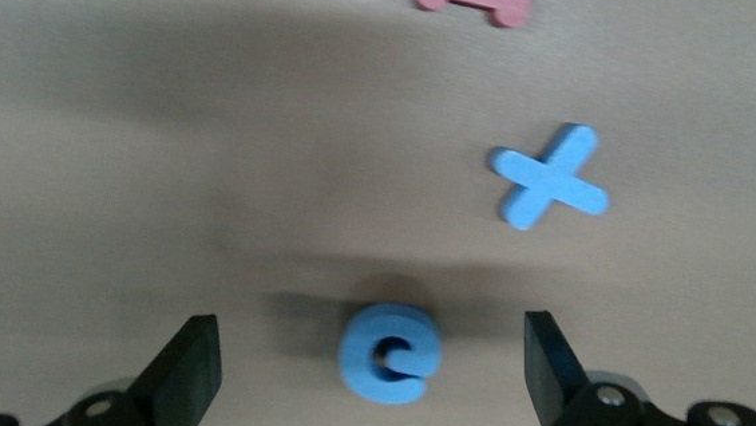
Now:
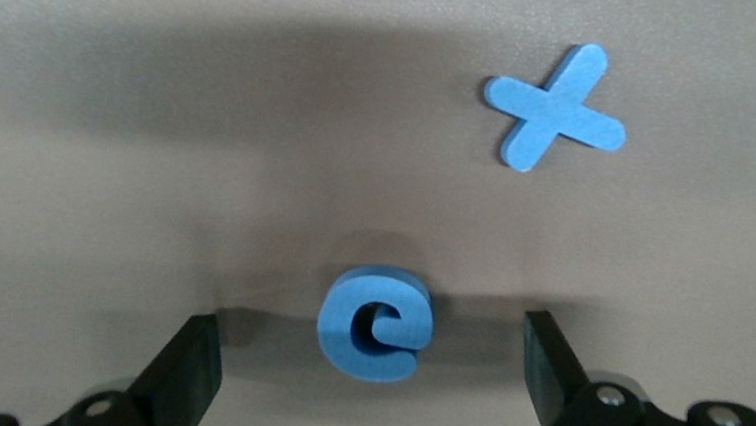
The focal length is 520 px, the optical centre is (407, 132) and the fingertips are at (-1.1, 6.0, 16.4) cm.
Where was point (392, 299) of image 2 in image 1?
[405, 334]
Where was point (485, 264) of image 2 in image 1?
[484, 303]
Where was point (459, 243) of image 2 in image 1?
[463, 285]
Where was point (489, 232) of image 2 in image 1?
[488, 276]
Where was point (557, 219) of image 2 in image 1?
[546, 267]
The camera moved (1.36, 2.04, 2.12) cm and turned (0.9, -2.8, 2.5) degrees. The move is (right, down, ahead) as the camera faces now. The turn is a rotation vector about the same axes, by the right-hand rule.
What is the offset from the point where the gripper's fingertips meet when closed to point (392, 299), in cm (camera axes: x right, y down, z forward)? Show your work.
Same point in image 1: (405, 334)
Lens distortion: small
Without the rotation = (405, 334) rotated by (-0.9, 2.8, -2.5) degrees = (440, 343)
Disparity in x = 440 − 392 = 48 px
Pixels from centre = 440 − 407 = 33 px
Depth = (focal length × move right − pixels from centre × move ahead) ÷ disparity = (520 × 1.36 − 33 × 2.12) ÷ 48 = (707.2 − 69.96) ÷ 48 = 637.24 ÷ 48 = 13.3 cm
Right of the camera = (x − centre x) × depth ÷ focal length = (392 − 407) × 13.3 ÷ 520 = -0.4 cm
Down from the camera = (y − centre y) × depth ÷ focal length = (299 − 132) × 13.3 ÷ 520 = 4.3 cm
From the fingertips = (right, down, depth) − fingertips = (-0.4, 4.3, 13.3) − (-1.1, 6.0, 16.4) = (0.7, -1.7, -3.1) cm
Between the fingers? no
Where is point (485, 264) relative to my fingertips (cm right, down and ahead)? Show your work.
Same point in image 1: (484, 303)
Lens distortion: small
Without the rotation = (484, 303) rotated by (-0.9, 2.8, -2.5) degrees = (518, 310)
Disparity in y = 310 − 264 = 46 px
Pixels from centre = 310 − 132 = 178 px
Depth = (focal length × move down − pixels from centre × move ahead) ÷ disparity = (520 × 2.04 − 178 × 2.12) ÷ 46 = (1060.8 − 377.36) ÷ 46 = 683.44 ÷ 46 = 14.9 cm
Right of the camera = (x − centre x) × depth ÷ focal length = (485 − 407) × 14.9 ÷ 520 = 2.2 cm
Down from the camera = (y − centre y) × depth ÷ focal length = (264 − 132) × 14.9 ÷ 520 = 3.8 cm
From the fingertips = (right, down, depth) − fingertips = (2.2, 3.8, 14.9) − (-1.1, 6.0, 16.4) = (3.3, -2.2, -1.5) cm
Between the fingers? no
